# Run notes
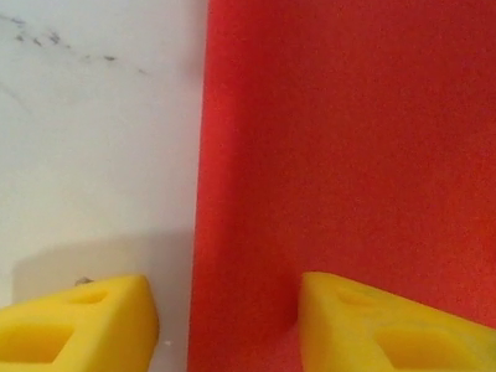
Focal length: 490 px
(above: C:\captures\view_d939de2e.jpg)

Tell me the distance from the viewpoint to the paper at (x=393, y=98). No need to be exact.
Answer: 10cm
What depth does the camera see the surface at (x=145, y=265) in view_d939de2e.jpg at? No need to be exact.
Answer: 9cm
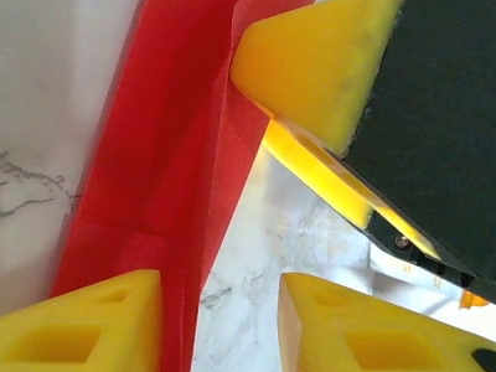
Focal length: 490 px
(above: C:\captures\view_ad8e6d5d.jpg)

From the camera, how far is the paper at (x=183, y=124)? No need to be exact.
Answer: 12cm
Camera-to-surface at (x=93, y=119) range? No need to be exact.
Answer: 9cm
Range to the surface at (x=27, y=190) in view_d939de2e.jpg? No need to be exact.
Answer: 8cm
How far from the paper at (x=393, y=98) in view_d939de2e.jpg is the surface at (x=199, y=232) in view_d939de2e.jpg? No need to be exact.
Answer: 5cm
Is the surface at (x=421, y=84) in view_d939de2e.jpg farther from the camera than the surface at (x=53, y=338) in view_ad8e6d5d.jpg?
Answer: yes
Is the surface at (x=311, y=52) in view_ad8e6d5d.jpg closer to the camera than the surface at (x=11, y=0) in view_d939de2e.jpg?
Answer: no
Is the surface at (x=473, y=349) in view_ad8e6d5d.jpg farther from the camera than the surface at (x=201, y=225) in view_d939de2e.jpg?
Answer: no
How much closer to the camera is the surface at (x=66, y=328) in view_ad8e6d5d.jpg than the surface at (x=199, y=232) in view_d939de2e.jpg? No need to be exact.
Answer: 2cm
